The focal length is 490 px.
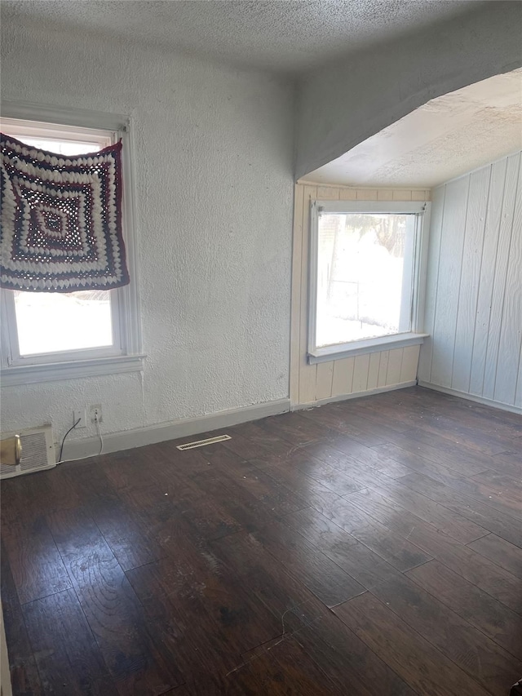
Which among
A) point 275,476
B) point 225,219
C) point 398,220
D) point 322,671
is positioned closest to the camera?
point 322,671

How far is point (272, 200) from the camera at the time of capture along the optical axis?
337 cm

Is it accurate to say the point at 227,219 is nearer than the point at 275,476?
No

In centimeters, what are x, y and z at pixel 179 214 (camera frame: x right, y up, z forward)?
(-50, 82, 302)

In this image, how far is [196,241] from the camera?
10.2 ft

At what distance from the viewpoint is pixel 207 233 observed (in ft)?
10.3

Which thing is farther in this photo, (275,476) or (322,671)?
(275,476)

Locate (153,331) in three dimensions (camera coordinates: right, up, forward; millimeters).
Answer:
(-665, 101, 3055)

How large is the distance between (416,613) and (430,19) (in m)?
2.52

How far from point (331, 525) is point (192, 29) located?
2.50 metres

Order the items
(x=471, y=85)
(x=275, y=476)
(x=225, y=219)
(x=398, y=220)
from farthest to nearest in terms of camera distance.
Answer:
(x=398, y=220)
(x=225, y=219)
(x=275, y=476)
(x=471, y=85)

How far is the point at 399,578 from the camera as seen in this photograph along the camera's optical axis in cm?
187

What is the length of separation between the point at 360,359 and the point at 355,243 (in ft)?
3.08

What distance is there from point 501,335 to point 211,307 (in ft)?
7.42

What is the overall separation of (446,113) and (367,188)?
1166mm

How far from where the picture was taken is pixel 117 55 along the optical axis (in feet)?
8.73

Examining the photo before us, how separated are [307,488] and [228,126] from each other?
88.4 inches

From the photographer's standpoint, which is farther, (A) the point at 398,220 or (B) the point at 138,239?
(A) the point at 398,220

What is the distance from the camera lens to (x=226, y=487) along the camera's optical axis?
2580mm

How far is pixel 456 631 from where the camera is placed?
1617 millimetres

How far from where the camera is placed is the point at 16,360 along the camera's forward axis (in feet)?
8.72

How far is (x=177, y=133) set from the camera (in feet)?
9.64

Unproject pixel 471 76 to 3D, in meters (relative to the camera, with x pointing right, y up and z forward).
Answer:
(0.96, 1.24, 2.24)
